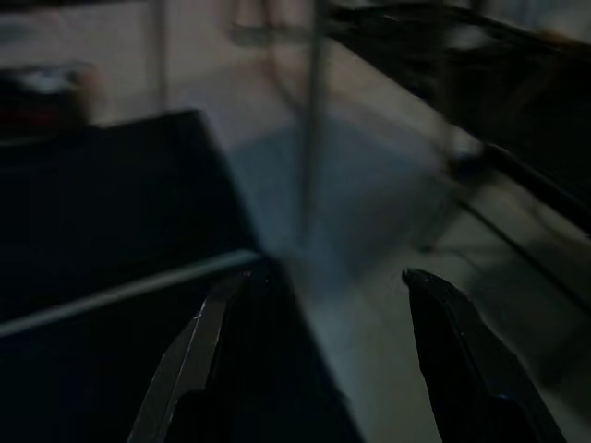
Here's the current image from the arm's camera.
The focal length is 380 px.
Prompt: If you measured from the camera, would pixel x=590, y=189 or pixel x=185, y=368 be closer?
Response: That's pixel x=185, y=368.

Prompt: What's the camera's distance to pixel x=315, y=77 (centimetres)?
Response: 80.2cm from the camera.

Prompt: What is the Euclidean distance between pixel x=338, y=280 and pixel x=345, y=329 (centimetres)?
Response: Looks like 14.3cm.

